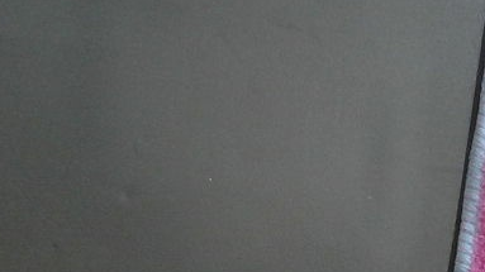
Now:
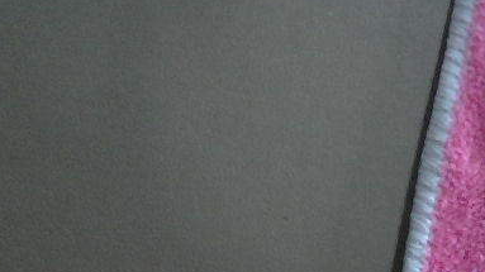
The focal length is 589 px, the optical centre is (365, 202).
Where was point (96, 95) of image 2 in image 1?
out of view
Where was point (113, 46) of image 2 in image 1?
[206, 236]
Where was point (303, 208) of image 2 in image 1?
out of view
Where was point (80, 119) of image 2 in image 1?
out of view
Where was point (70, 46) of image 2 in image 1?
[173, 239]
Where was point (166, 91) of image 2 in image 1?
[248, 270]
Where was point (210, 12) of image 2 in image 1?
[278, 204]
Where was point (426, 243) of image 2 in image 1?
out of view
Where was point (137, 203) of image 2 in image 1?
out of view
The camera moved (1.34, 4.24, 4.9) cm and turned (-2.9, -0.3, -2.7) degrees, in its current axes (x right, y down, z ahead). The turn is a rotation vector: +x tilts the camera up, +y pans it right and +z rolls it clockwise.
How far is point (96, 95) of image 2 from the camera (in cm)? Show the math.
In image 1: out of view, so can't triangulate
Depth ≈ 16.1 cm
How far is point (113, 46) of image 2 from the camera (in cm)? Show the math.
In image 1: (206, 236)
Lens distortion: small
Without the rotation = (206, 236) rotated by (2.9, 0.3, 2.7) degrees = (209, 199)
Disparity in y = 199 - 46 = 153 px
Pixels from centre = 199 - 202 = -3 px
Depth = (focal length × move down - pixels from centre × move ahead) / disparity = (589 × 4.24 - (-3) × 4.9) / 153 = (2497.36 - (-14.7)) / 153 = 2512.06 / 153 = 16.4 cm
